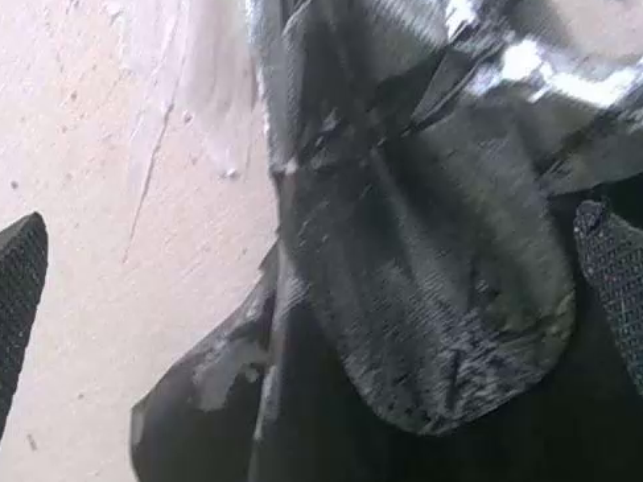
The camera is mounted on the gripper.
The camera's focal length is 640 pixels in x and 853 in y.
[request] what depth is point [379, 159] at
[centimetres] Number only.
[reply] 14.0
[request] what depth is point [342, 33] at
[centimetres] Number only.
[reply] 13.5
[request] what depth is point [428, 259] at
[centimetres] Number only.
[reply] 14.1
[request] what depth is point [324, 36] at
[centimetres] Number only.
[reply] 13.6
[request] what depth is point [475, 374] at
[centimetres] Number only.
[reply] 14.6
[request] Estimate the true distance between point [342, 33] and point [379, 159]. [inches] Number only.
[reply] 0.9
